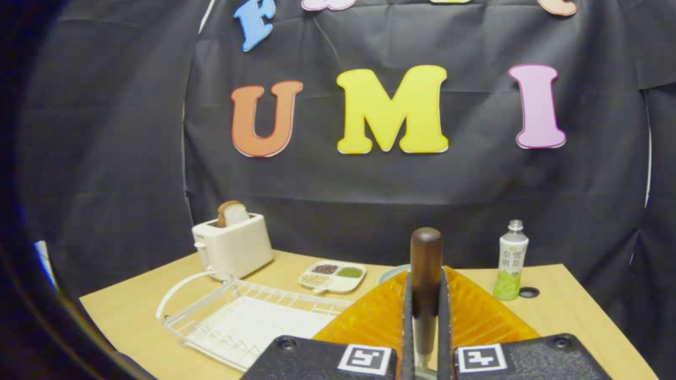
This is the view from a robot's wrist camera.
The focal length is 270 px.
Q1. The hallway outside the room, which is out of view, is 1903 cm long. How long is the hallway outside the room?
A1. 1903 cm

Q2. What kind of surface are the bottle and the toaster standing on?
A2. A light wooden tabletop

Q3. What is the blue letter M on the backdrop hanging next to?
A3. The letter M is yellow, not blue, and it hangs between the letters U and I.

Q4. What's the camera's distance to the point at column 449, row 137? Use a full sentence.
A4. From the viewpoint of this photo, the point at column 449, row 137 is 71.4 cm away.

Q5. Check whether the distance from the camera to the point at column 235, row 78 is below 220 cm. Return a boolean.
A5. True

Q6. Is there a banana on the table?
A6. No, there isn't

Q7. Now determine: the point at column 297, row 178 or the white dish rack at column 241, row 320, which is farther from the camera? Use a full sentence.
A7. Of the point at column 297, row 178 and the white dish rack at column 241, row 320, the more distant from the viewpoint is the point at column 297, row 178.

